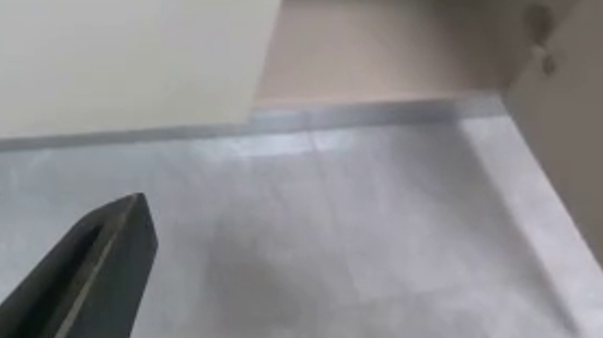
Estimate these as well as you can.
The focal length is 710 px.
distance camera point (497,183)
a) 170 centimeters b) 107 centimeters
b) 107 centimeters
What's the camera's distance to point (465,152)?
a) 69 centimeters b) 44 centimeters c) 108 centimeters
c) 108 centimeters
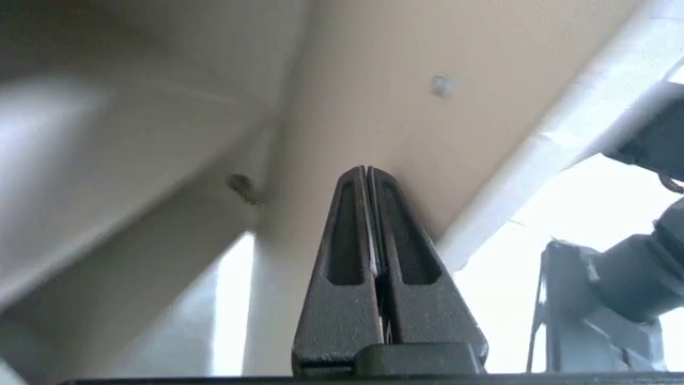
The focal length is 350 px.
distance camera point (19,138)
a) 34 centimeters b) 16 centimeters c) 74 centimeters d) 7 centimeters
a) 34 centimeters
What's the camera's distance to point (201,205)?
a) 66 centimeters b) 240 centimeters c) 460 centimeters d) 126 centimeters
a) 66 centimeters
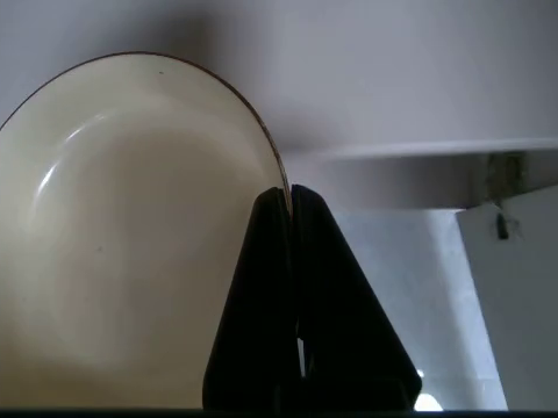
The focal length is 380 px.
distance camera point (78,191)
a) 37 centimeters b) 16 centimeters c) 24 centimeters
b) 16 centimeters
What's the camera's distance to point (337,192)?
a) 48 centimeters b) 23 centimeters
a) 48 centimeters
